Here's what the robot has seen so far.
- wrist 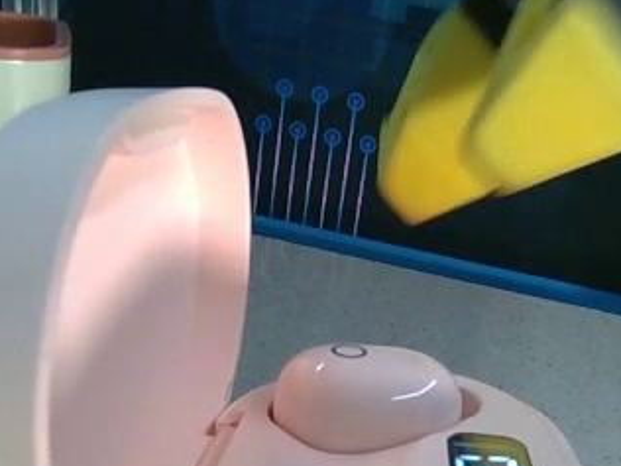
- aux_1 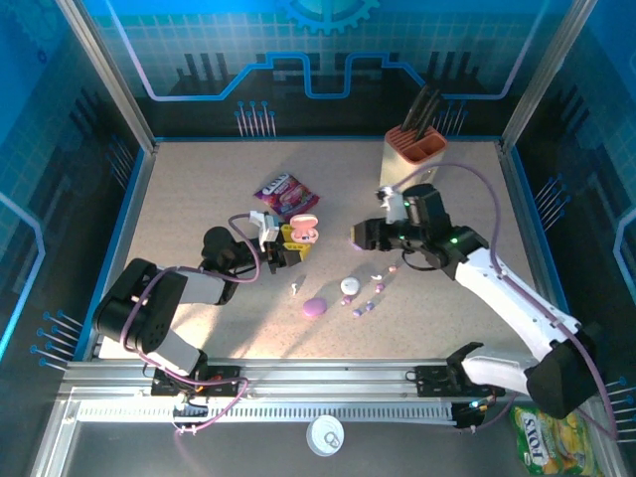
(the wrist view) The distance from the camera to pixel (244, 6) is 760 millimetres.
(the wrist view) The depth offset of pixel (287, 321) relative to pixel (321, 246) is -201 millimetres.
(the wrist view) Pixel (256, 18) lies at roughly 761 millimetres from the camera.
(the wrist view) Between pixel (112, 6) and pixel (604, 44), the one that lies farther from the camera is pixel (112, 6).
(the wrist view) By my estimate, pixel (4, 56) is 357 millimetres from the camera.
